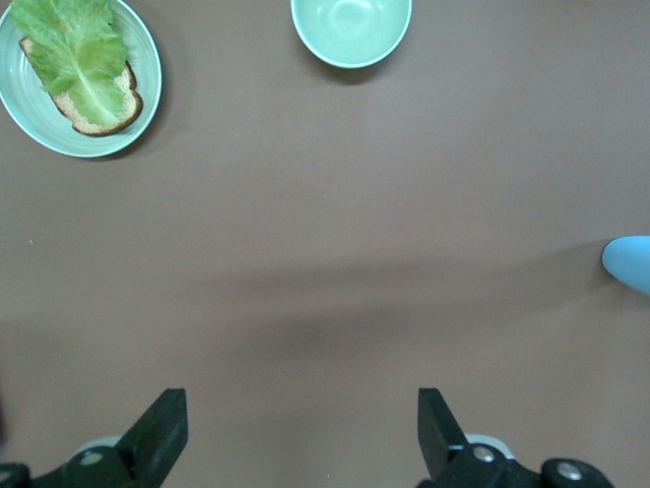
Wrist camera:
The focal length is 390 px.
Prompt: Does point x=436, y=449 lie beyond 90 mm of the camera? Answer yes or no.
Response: yes

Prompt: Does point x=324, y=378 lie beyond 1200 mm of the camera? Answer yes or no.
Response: no

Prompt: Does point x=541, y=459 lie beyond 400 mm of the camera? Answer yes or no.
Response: yes

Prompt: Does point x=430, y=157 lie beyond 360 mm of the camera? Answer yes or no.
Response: yes

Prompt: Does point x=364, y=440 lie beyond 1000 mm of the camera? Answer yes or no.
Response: no

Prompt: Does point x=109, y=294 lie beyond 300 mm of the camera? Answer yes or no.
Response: yes

